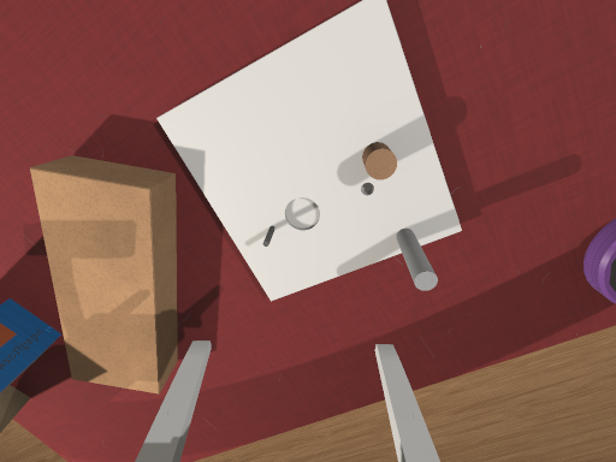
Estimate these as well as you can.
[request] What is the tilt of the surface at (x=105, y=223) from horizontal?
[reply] About 0 degrees.
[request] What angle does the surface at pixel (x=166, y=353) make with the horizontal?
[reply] About 90 degrees.
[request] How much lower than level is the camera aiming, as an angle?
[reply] About 65 degrees.
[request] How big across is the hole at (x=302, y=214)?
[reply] About 29 mm.
